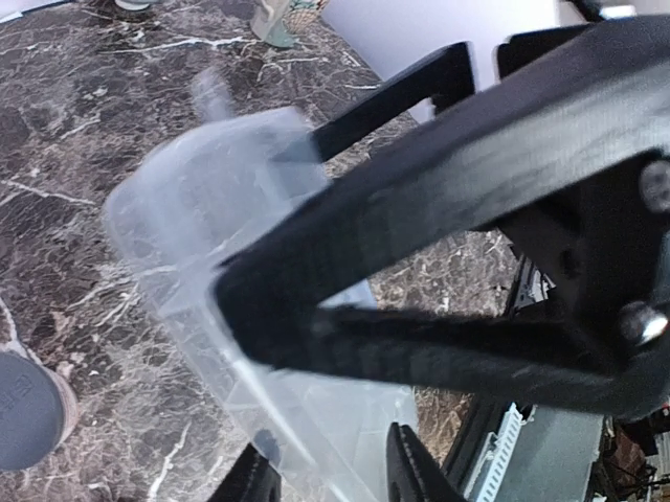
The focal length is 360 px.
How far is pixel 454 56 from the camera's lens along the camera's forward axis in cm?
9.6

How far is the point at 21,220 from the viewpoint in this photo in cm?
20.6

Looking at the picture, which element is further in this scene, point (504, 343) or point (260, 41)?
point (260, 41)

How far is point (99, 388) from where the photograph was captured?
0.204m

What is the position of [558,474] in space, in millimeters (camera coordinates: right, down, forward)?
(422, 403, 470)

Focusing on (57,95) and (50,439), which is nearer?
(50,439)

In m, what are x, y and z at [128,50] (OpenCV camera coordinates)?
(-0.218, -0.222, 0.312)

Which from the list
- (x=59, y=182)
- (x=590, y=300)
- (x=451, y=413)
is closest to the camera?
(x=590, y=300)

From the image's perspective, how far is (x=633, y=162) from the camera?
0.108 feet

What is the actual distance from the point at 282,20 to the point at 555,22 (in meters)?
0.435

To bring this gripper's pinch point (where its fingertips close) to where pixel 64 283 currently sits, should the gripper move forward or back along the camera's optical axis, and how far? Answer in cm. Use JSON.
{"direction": "forward", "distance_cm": 12.2}

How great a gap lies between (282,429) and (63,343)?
0.706ft

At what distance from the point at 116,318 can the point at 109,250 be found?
5.3 cm

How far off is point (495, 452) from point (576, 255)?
1.468 ft

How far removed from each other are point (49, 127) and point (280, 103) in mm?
264

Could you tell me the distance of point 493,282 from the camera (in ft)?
1.751

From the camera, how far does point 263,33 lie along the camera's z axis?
1.419 ft

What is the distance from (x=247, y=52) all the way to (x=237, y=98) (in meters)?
0.097

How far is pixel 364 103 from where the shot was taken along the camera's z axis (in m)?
0.100

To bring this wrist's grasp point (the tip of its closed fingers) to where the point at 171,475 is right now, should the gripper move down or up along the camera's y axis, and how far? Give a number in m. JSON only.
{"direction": "down", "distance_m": 0.106}

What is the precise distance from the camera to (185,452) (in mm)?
220

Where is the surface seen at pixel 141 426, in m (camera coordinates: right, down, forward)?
(-0.130, 0.122, 0.210)

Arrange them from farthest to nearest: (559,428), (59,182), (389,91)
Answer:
1. (559,428)
2. (59,182)
3. (389,91)

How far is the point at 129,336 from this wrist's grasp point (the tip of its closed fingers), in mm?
200

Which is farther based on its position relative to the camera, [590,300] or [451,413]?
[451,413]

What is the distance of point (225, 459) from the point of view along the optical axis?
23.3cm

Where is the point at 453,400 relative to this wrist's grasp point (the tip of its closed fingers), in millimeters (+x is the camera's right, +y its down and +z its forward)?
(150, 122, 294)
